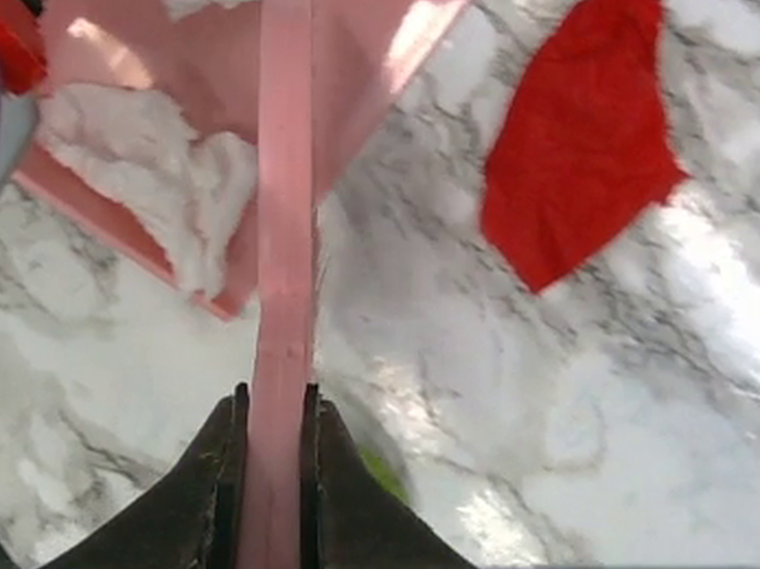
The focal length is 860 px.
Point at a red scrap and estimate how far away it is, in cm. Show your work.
Pixel: (581, 158)
Endpoints: (523, 74), (665, 199)
Apparent size = √((665 - 523)² + (199 - 74)²) = 189 px
Real size ≈ 5.8 cm
Depth = focal length × real size / apparent size = 860 × 5.8 / 189 = 26.4 cm
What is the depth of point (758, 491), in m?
0.276
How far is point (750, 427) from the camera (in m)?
0.273
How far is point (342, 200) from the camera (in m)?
0.294
